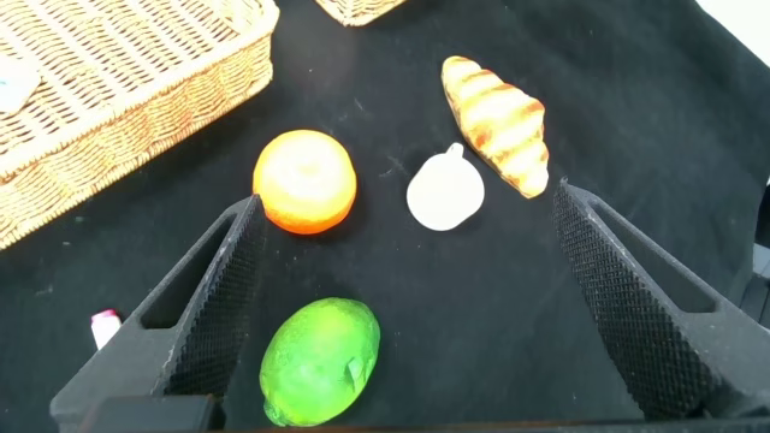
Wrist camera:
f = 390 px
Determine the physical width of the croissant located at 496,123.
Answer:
about 0.067 m
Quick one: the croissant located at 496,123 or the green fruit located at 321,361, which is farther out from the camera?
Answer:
the croissant
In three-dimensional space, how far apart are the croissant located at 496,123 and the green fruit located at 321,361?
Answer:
about 0.247 m
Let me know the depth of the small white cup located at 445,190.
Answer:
about 0.302 m
